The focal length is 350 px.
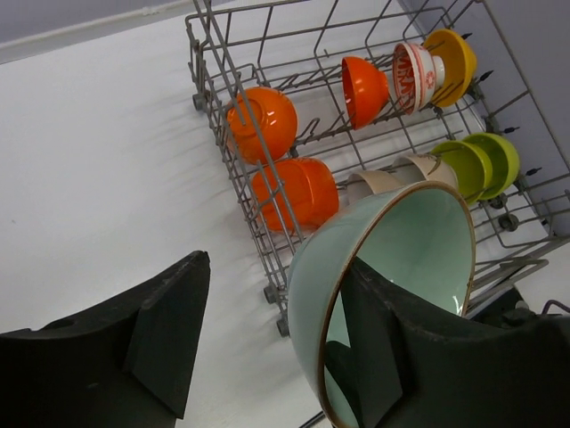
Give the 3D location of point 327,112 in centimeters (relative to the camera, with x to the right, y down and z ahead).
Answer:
(7.1, -18.7, 61.3)

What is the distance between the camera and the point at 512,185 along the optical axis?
2.156 feet

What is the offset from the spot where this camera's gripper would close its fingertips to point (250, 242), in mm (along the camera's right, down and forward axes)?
(-51, 21, 399)

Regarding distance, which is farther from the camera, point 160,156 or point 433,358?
point 160,156

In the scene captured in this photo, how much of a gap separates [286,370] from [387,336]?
487 mm

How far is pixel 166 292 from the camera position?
0.315ft

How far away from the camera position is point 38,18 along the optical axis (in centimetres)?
53.5

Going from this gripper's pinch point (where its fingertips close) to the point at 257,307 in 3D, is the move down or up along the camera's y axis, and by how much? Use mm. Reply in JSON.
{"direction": "down", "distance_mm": 117}

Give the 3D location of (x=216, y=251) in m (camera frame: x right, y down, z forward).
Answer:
(-0.108, 0.049, 0.535)

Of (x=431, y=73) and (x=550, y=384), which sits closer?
(x=550, y=384)

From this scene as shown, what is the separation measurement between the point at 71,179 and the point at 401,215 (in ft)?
1.64

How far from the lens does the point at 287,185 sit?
43.3 cm

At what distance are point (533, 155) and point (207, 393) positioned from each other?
2.369ft

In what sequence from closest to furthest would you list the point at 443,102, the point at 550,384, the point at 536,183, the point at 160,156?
the point at 550,384
the point at 160,156
the point at 443,102
the point at 536,183

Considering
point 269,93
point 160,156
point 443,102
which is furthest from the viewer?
point 443,102

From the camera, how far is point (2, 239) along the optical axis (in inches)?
18.60

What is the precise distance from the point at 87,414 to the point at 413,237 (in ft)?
0.58

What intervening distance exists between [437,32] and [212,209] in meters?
0.46

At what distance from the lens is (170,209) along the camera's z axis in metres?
0.53

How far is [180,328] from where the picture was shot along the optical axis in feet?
0.35

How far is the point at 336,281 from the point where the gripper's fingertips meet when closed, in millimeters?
34

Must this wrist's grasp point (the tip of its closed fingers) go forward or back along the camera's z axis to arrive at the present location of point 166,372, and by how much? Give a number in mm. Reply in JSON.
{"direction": "back", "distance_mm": 55}

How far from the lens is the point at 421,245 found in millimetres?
199

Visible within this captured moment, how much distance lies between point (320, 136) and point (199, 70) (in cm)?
21.9

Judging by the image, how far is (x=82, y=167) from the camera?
0.52 metres

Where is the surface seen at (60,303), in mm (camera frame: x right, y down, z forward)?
(-310, 115, 471)

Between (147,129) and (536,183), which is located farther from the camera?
(536,183)
